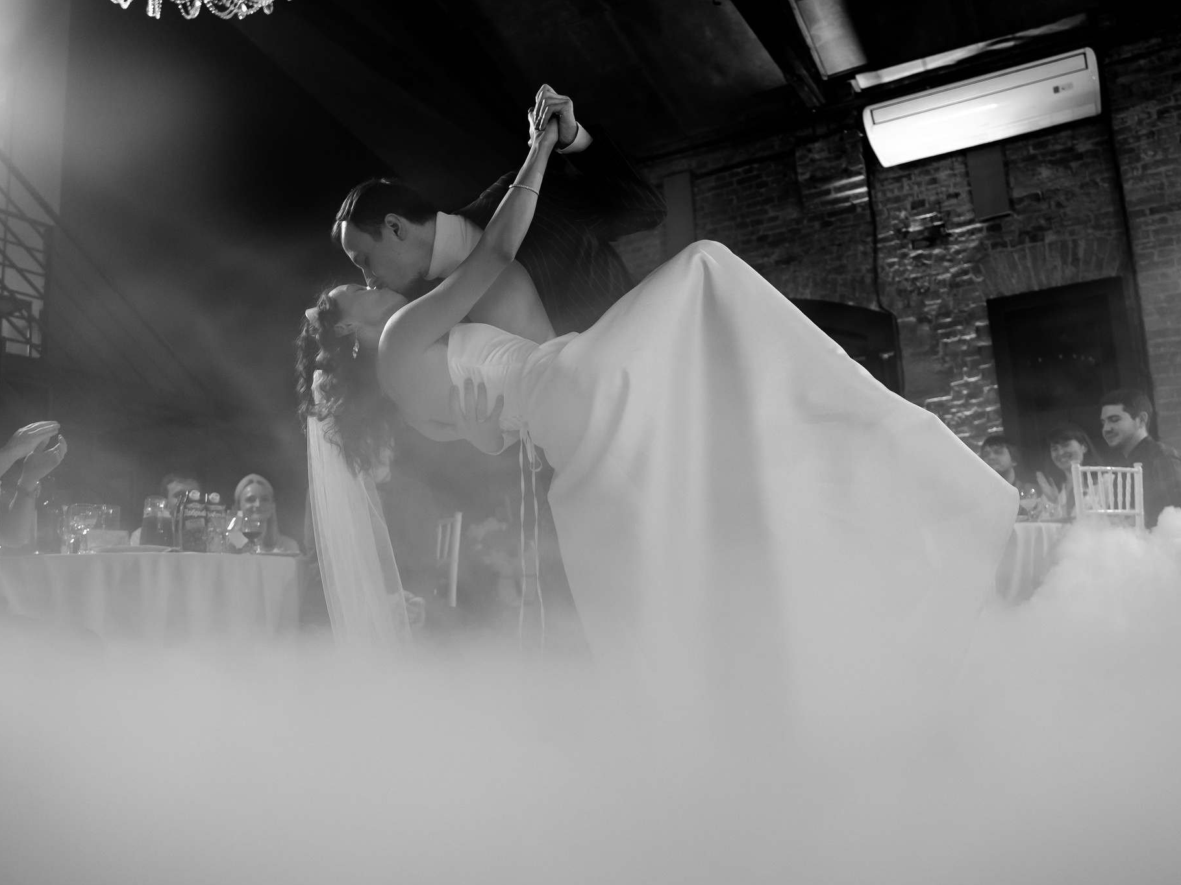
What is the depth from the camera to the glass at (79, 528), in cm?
340.0
